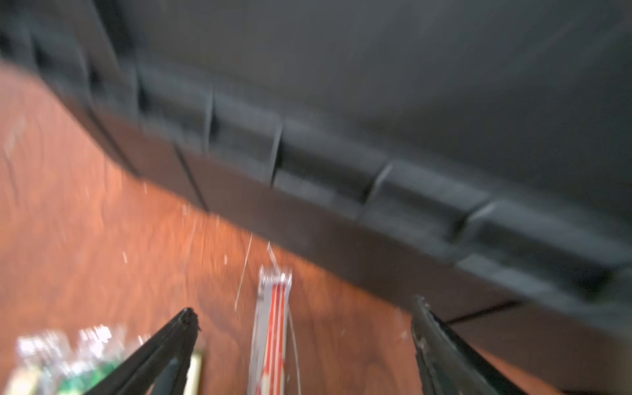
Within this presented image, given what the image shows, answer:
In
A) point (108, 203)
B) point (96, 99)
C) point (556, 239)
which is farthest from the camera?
point (108, 203)

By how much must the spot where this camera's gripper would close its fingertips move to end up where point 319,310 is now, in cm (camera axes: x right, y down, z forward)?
(0.6, 1.4, 3.7)

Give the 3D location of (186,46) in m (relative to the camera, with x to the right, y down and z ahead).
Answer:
(-0.040, -0.046, 0.073)

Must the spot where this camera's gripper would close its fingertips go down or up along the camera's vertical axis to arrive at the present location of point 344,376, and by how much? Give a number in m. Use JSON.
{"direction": "down", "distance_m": 0.037}

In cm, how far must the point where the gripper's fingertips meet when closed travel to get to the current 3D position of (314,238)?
3.6

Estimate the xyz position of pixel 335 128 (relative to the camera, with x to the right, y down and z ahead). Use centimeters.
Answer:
(0.8, -1.9, 6.6)

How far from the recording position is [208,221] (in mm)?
162

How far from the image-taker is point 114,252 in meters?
0.14

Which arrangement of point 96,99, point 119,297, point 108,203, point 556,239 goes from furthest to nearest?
point 108,203, point 119,297, point 96,99, point 556,239

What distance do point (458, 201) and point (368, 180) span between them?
0.03 metres

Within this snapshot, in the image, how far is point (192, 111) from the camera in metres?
0.08

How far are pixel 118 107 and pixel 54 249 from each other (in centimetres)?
12.0

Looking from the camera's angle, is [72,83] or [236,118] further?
[72,83]

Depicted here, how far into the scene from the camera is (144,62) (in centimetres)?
7.9

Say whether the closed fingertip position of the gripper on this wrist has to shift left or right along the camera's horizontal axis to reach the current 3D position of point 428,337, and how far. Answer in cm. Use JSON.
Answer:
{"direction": "right", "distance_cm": 4.6}

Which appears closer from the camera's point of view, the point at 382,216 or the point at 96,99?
the point at 382,216

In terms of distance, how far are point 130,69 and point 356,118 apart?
0.09m

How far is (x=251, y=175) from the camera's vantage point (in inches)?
3.27

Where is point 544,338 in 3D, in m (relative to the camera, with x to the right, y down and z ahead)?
(0.095, 0.053, 0.088)

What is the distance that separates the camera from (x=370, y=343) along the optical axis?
12.5 cm

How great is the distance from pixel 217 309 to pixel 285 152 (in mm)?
102

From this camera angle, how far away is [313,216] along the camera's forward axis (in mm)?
99

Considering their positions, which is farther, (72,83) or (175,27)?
(72,83)

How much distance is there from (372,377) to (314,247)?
0.227 feet

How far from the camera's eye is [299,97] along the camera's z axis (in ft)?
0.22

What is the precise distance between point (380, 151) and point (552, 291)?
0.210 ft

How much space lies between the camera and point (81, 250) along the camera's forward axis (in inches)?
5.69
